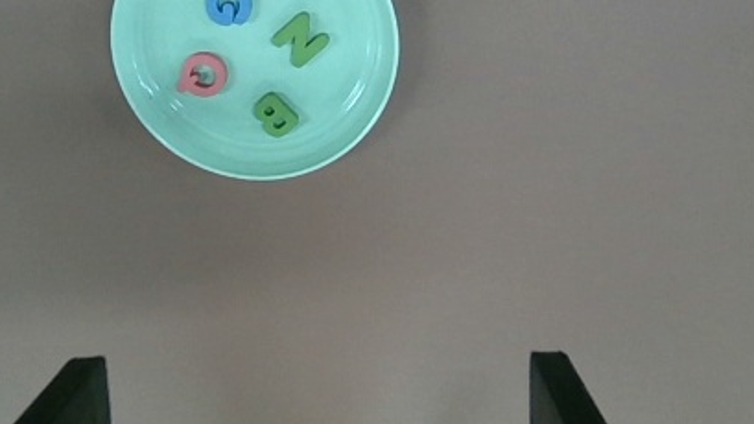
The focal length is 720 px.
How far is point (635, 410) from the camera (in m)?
0.633
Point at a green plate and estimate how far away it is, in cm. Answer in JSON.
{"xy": [255, 37], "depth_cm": 51.2}
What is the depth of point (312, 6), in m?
0.504
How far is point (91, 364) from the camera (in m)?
0.142
